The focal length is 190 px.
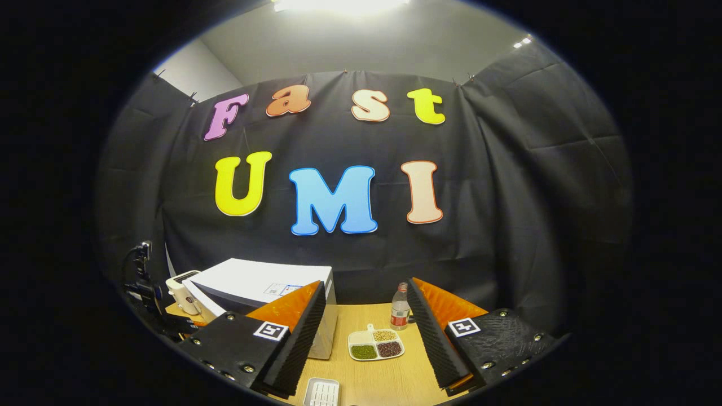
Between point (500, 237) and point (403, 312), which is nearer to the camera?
point (403, 312)

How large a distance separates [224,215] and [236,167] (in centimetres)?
25.6

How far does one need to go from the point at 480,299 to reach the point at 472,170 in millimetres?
748

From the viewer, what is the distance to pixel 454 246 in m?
0.73

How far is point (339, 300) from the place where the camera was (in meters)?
0.68

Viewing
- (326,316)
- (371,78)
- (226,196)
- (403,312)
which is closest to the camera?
(326,316)

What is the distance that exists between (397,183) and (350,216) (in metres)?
0.25

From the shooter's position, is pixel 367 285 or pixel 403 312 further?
pixel 367 285

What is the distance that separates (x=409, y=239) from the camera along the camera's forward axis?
0.73m

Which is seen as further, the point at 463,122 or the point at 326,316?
the point at 463,122

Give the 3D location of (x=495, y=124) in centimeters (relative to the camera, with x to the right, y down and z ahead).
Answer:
(67.4, -47.4, 63.8)

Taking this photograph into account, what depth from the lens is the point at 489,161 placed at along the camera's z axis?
73.0 cm

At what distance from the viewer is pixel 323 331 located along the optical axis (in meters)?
0.32

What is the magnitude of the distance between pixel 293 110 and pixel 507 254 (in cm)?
125.9

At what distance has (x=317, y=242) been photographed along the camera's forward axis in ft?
2.31

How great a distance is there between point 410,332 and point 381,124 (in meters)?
0.94

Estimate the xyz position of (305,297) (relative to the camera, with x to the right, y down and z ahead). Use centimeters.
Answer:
(-4.3, 7.7, 11.4)

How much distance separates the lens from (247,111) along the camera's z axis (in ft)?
2.21

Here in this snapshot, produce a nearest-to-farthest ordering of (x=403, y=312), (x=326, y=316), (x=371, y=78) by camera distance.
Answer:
(x=326, y=316), (x=403, y=312), (x=371, y=78)

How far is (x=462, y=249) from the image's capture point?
0.72 m

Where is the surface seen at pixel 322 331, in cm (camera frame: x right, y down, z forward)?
(-9.4, 32.9, 31.3)

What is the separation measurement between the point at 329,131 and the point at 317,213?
1.323 ft

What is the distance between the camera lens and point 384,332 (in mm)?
428
